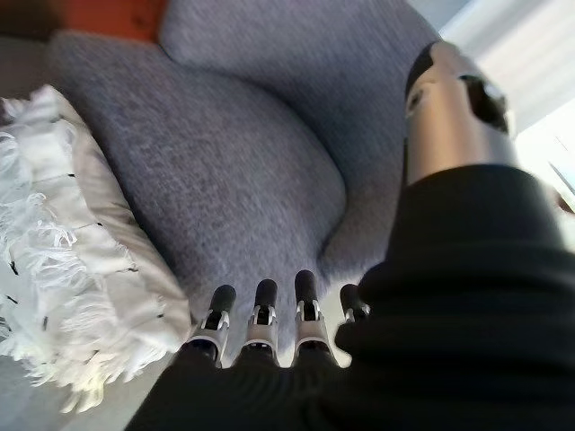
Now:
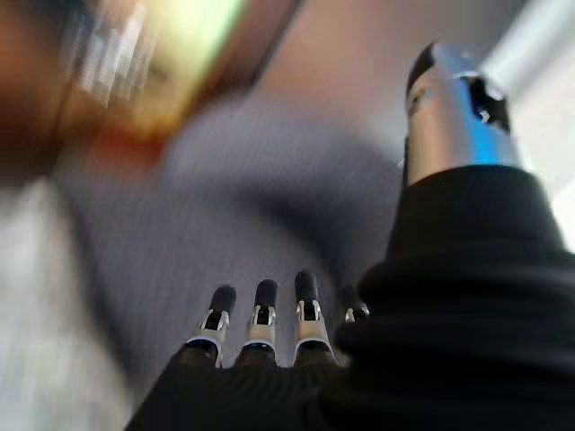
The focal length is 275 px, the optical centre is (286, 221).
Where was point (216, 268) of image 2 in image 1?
[237, 157]
